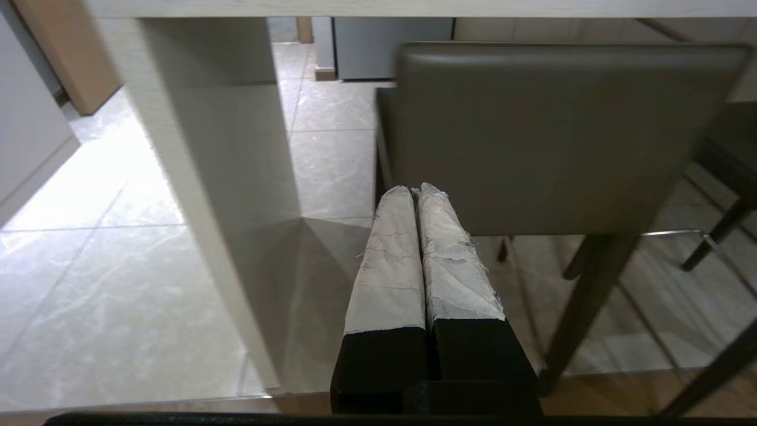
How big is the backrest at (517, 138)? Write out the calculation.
True size ≈ 37.1 cm
Endpoints: (387, 138), (696, 139)
Size in pixels = √((696 − 387)² + (139 − 138)²) = 309 px
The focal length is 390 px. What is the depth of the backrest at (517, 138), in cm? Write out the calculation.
Depth = focal length × true size ÷ size in pixels = 390 × 37.1 ÷ 309 = 46.8 cm
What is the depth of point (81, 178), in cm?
150.1
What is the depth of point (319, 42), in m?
2.061
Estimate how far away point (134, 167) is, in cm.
155.6
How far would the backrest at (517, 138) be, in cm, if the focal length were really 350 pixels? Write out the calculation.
Depth = focal length × true size ÷ size in pixels = 350 × 37.1 ÷ 309 = 42.0 cm
